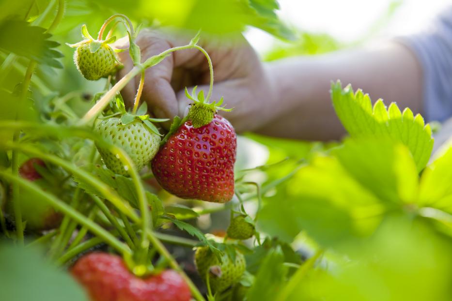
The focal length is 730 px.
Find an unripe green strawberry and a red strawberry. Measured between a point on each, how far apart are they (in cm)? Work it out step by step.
Unripe green strawberry: pixel (128, 142), depth ≈ 30.0 cm
Red strawberry: pixel (199, 161), depth ≈ 32.2 cm
Offset in the image plane ≈ 2.9 cm
Depth offset = 32.2 - 30.0 = 2.2 cm
Total distance = √(offset in the image plane² + depth offset²) = √(2.9² + 2.2²) = 3.6 cm
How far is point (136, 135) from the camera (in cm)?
30.3
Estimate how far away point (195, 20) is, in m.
0.21
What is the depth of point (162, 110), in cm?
34.2
